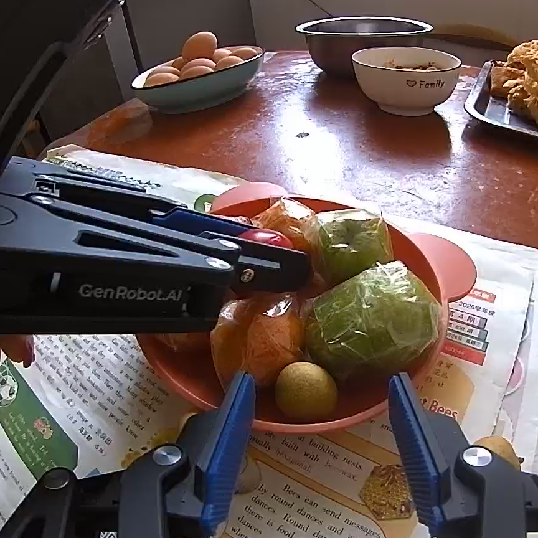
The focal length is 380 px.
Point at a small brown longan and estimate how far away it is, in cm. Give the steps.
Location: (304, 388)
Endpoints: (274, 392), (337, 392)
Span in pixels = 337 − 274 = 63 px
True span ≈ 2.4 cm
Depth = focal length × true span / span in pixels = 380 × 2.4 / 63 = 14.5 cm
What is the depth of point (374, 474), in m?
0.138
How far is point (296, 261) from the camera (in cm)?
15.6
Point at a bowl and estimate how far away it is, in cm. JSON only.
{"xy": [335, 421], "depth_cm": 12.8}
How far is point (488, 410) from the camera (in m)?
0.151
